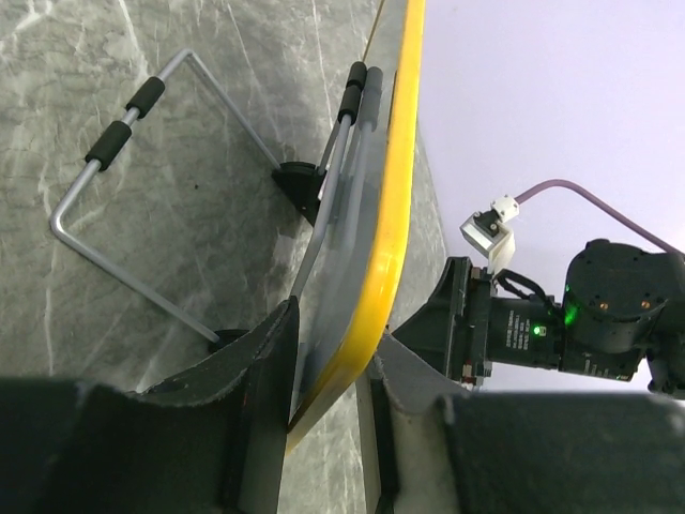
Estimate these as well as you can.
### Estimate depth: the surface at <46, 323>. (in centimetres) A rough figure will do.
roughly 17 cm

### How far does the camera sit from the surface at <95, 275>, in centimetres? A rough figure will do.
roughly 19 cm

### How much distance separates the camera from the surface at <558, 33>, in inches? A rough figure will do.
roughly 28 in

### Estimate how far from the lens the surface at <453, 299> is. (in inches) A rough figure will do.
roughly 13 in

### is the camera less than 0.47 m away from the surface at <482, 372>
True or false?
true

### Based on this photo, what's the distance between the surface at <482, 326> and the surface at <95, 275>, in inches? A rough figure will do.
roughly 11 in

